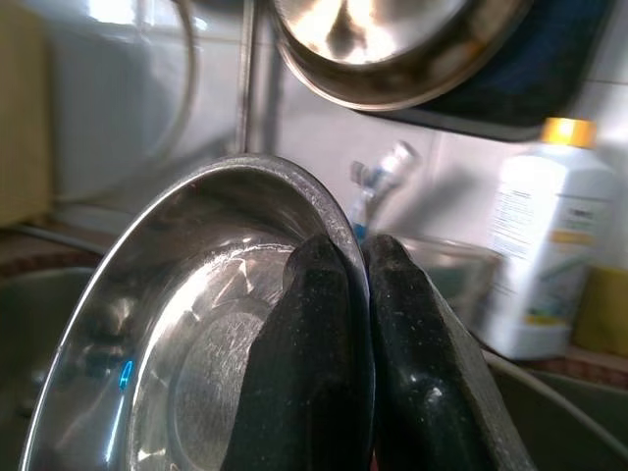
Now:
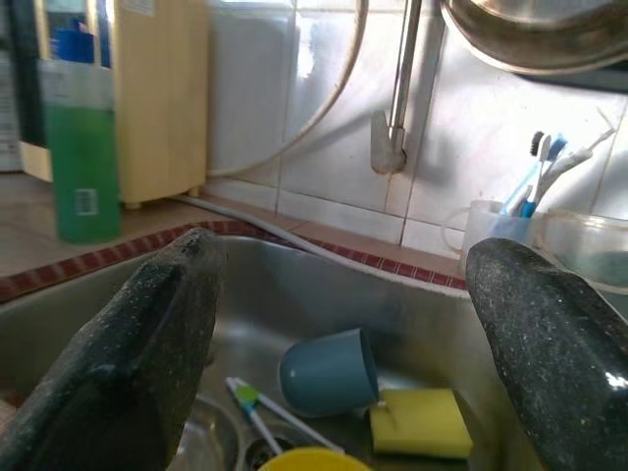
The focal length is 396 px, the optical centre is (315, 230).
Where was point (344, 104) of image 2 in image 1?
[197, 129]
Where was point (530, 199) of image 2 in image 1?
[360, 222]
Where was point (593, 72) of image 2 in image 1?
[405, 110]
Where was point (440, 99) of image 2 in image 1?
[285, 127]
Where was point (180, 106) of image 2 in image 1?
[6, 127]
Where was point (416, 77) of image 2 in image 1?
[262, 105]
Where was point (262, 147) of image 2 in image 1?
[114, 171]
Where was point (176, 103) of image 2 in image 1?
[0, 124]
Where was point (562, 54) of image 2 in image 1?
[377, 93]
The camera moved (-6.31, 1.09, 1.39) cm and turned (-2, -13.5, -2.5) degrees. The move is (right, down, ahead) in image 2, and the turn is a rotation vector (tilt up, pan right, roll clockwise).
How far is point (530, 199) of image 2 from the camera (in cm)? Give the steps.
In image 1: (360, 222)
Lens distortion: small
Corrected for the turn = (360, 222) rotated by (2, 13.5, 2.5) degrees = (460, 211)
Disparity in x = 460 − 530 = -70 px
Pixels from centre = 460 − 315 = 145 px
Depth = (focal length × move right − pixels from centre × move ahead) / disparity = (396 × (-6.31) − 145 × 1.39) / (-70) = (-2498.76 − 201.55) / (-70) = -2700.31 / (-70) = 38.6 cm
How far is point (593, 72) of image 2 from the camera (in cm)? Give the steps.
In image 1: (405, 110)
Lens distortion: small
Corrected for the turn = (405, 110) rotated by (2, 13.5, 2.5) degrees = (519, 90)
Disparity in x = 519 − 593 = -74 px
Pixels from centre = 519 − 315 = 204 px
Depth = (focal length × move right − pixels from centre × move ahead) / disparity = (396 × (-6.31) − 204 × 1.39) / (-74) = (-2498.76 − 283.56) / (-74) = -2782.32 / (-74) = 37.6 cm
